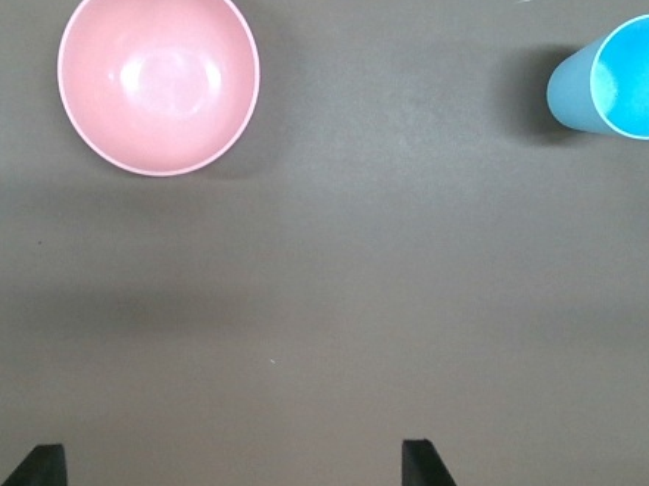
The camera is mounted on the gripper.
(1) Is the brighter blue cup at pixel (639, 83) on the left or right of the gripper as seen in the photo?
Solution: Right!
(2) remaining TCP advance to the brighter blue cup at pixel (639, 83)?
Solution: 10.1 in in the pointing direction.
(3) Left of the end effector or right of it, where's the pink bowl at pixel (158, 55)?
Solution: I'd say left.
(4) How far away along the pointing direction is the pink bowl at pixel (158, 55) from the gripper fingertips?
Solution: 10.7 in or so.
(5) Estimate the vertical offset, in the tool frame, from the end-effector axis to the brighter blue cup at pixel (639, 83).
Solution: Move 5.7 in up.
